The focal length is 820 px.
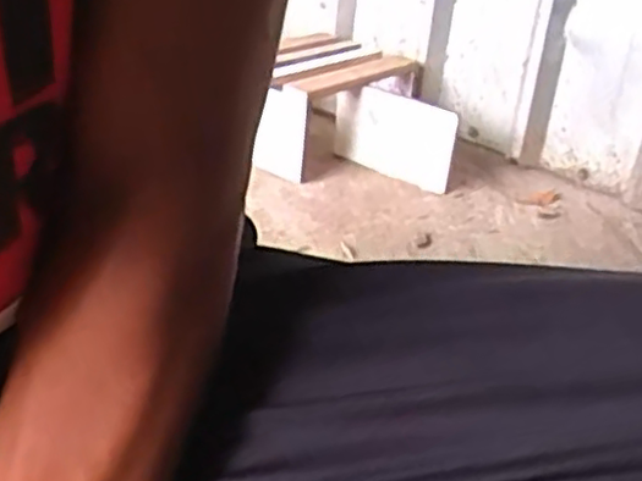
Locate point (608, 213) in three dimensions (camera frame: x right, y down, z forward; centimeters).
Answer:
(48.8, -4.7, 139.4)

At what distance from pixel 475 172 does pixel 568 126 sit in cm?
19.0

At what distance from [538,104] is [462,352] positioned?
129.7 cm

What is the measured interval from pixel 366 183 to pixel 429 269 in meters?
1.108

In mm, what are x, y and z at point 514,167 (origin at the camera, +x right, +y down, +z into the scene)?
(371, -140, 1575)

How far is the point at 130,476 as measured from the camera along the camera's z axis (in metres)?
0.304

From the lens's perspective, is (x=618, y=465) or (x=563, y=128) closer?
(x=618, y=465)

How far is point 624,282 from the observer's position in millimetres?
309

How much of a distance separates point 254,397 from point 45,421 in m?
0.086

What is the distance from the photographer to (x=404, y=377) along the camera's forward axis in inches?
12.39

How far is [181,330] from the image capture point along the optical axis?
0.956ft

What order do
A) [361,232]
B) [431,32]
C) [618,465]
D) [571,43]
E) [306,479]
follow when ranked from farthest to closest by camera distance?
[431,32] → [571,43] → [361,232] → [306,479] → [618,465]

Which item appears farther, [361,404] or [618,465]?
[361,404]

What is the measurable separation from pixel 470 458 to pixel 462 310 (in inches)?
2.33

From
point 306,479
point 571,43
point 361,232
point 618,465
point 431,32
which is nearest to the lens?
point 618,465

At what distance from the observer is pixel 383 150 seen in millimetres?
1449

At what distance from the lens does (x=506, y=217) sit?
1.386 metres

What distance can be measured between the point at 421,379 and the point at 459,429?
0.084ft

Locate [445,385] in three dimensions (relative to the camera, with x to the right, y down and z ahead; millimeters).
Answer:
(46, 54, 307)

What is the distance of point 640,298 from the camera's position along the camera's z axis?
0.301 metres

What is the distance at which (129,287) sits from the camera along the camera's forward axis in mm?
277

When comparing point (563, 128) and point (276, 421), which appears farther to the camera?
point (563, 128)

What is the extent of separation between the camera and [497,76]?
5.113ft
